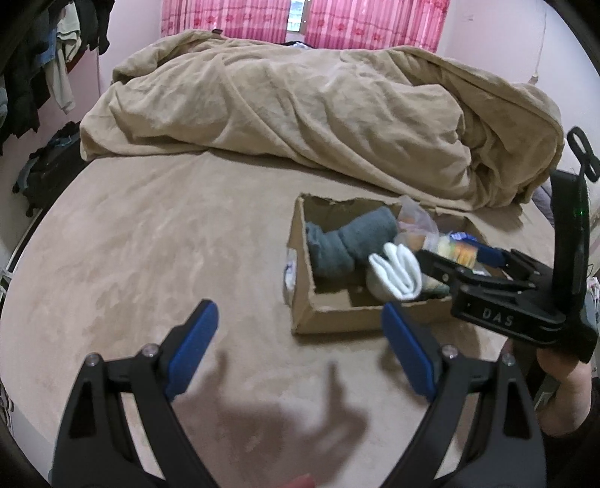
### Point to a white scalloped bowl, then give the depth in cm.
This photo doesn't show any white scalloped bowl.

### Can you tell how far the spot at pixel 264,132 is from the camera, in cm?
About 33.0 centimetres

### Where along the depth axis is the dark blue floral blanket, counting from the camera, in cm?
The camera can't see the dark blue floral blanket from here.

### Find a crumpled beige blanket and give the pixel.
300,112

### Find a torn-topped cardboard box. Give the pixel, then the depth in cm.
337,319, 16.3 centimetres

